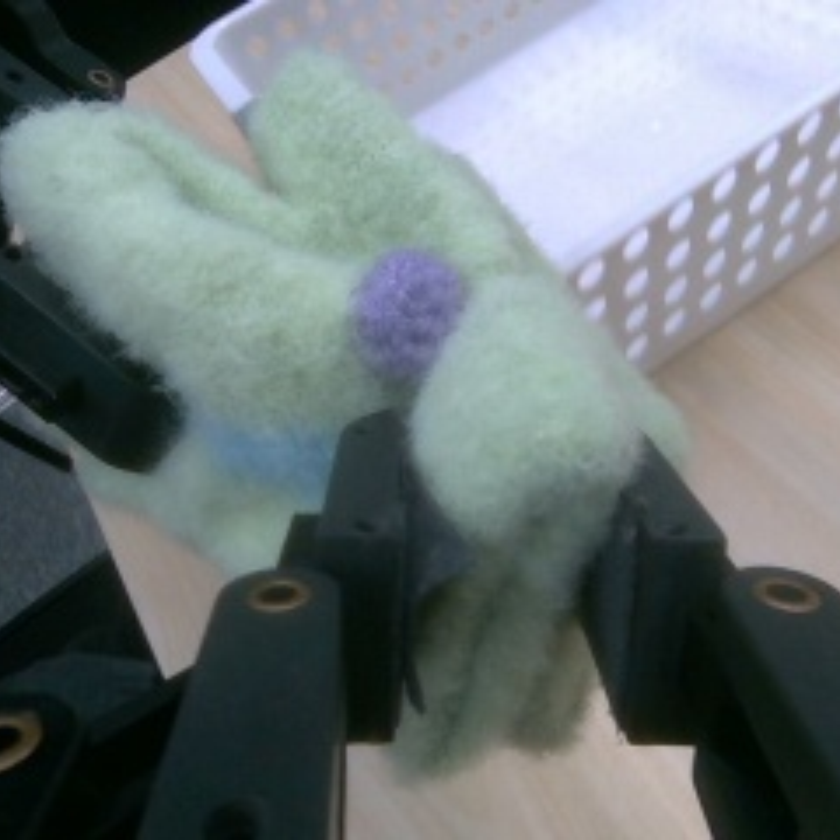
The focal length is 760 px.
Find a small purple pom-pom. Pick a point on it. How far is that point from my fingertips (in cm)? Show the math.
Where the fingertips would meet: at (475, 464), depth ≈ 11.2 cm
Small purple pom-pom: at (407, 309), depth ≈ 9.3 cm
Ahead = object depth - fingertip depth = 9.3 - 11.2 = -1.9 cm
Right of the fingertips ≈ -1.0 cm
Down from the fingertips ≈ -2.0 cm
Total distance = √(ahead² + right² + down²) = √((-1.9)² + (-1.0)² + (-2.0)²) = 2.9 cm
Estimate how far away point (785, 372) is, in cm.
24.4
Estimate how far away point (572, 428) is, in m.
0.079
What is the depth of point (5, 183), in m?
0.124
